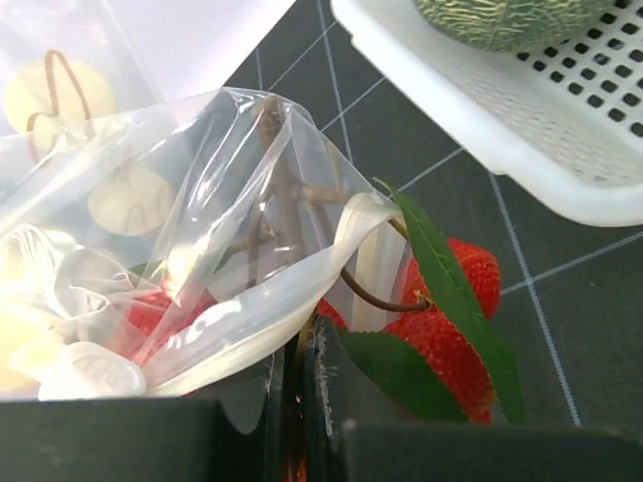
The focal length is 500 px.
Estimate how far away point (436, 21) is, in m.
0.267
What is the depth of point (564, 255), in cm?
27.7
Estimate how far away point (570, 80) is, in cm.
28.8
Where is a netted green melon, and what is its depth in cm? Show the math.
Location: (493, 9)
Endpoints: (419, 10), (609, 10)
Span in pixels = 609 - 419 = 190 px
Actual span ~ 9.3 cm
Distance from the camera = focal length * actual span / span in pixels = 500 * 9.3 / 190 = 24.5 cm
